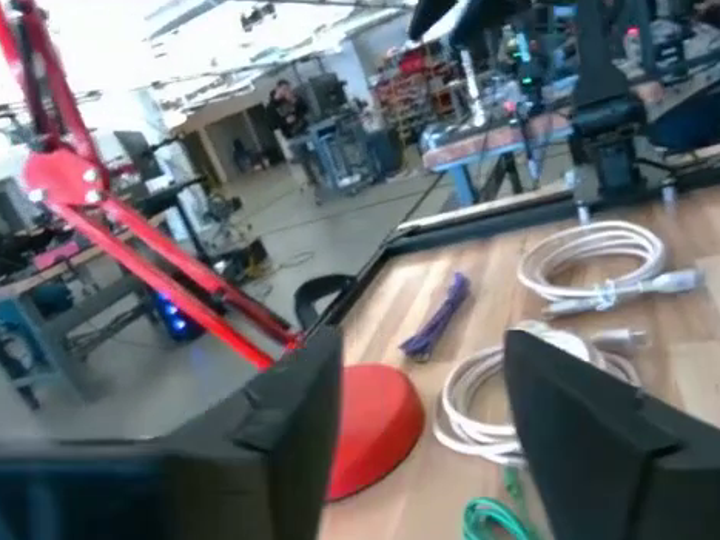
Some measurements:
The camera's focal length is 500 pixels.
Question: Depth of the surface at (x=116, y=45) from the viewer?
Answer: Approx. 4.565 m.

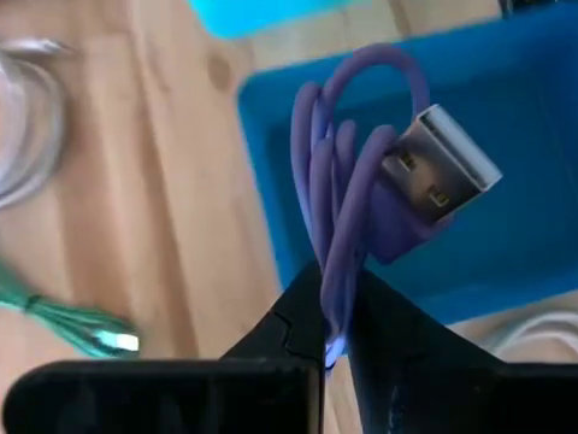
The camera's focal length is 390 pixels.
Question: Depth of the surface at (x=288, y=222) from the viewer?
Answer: Approx. 0.314 m.

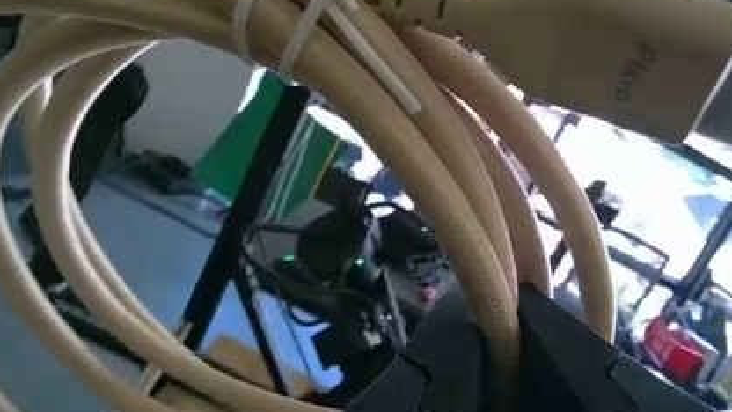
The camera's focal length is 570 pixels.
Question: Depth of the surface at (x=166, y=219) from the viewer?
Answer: Approx. 3.461 m.

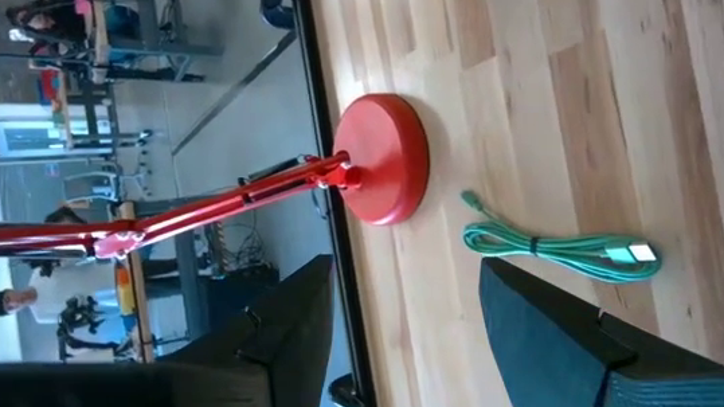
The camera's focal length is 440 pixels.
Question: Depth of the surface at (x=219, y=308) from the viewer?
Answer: Approx. 2.854 m.

